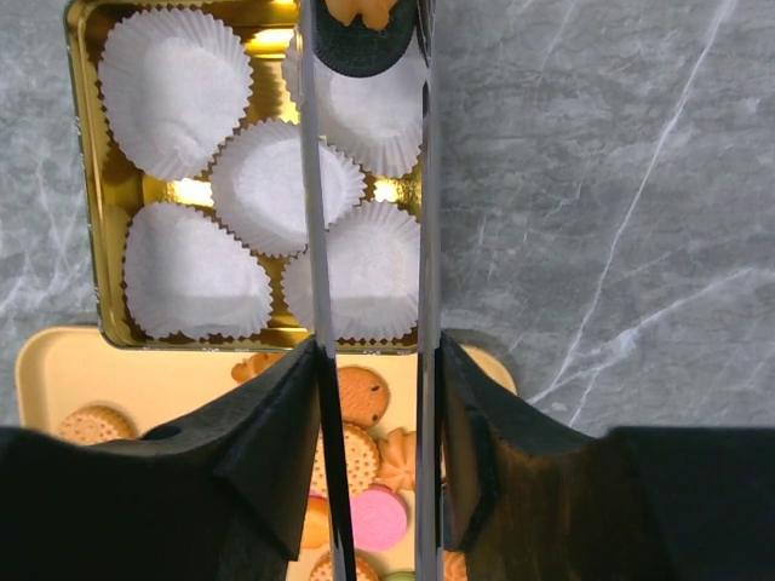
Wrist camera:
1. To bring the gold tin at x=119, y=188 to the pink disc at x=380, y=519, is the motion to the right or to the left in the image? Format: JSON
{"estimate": "right"}
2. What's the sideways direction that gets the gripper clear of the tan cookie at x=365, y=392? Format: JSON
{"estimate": "right"}
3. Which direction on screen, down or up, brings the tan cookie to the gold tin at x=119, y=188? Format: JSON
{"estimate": "up"}
